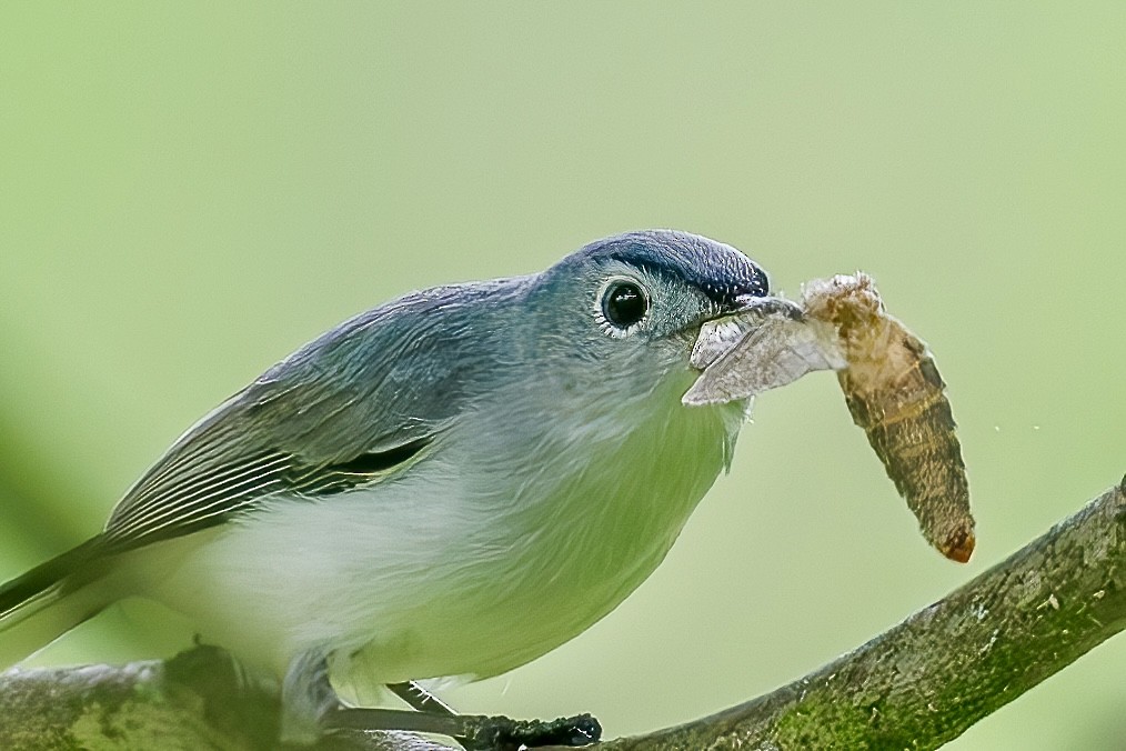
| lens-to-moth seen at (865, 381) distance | 18 centimetres |
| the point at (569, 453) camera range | 20 centimetres |
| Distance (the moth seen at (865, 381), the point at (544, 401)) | 4 centimetres |
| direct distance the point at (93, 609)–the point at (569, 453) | 6 centimetres |
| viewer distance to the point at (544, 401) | 20 centimetres |
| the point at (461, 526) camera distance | 20 centimetres |
